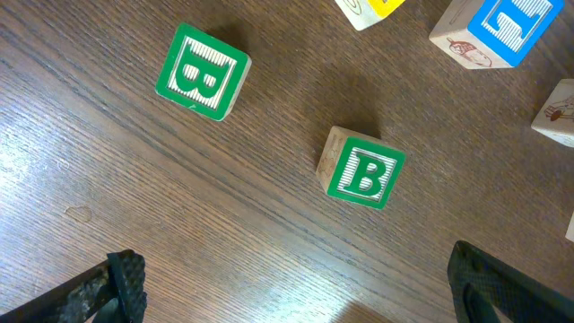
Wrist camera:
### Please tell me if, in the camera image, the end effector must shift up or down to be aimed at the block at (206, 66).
Up

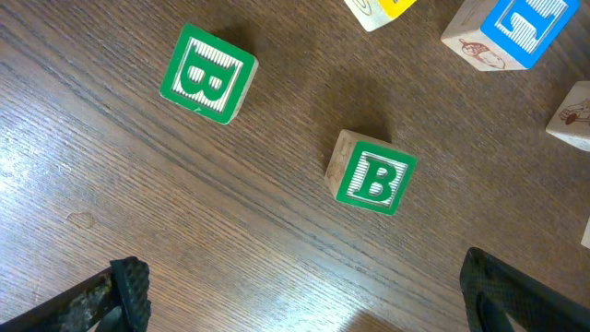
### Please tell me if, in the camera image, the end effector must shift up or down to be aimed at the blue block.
Up

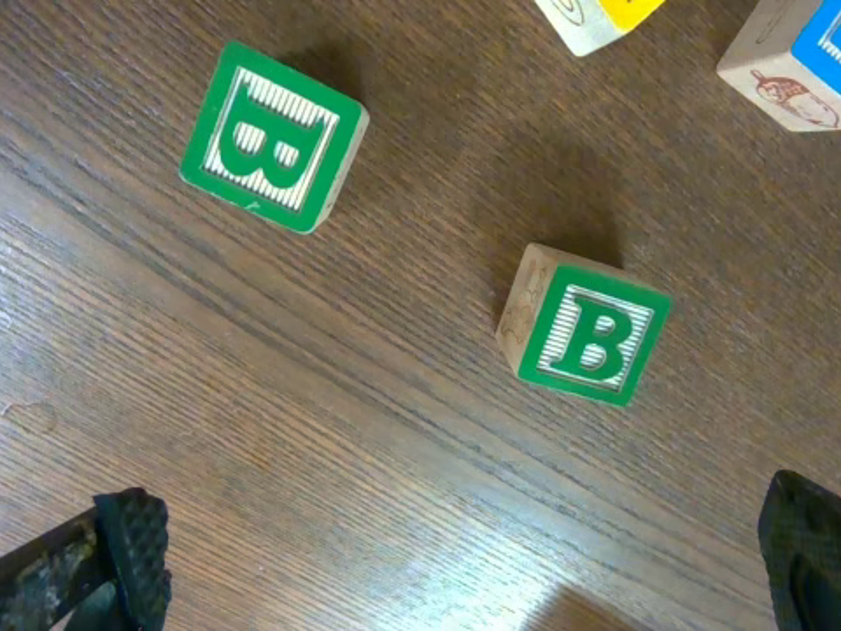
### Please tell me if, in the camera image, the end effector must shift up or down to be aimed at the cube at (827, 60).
Up

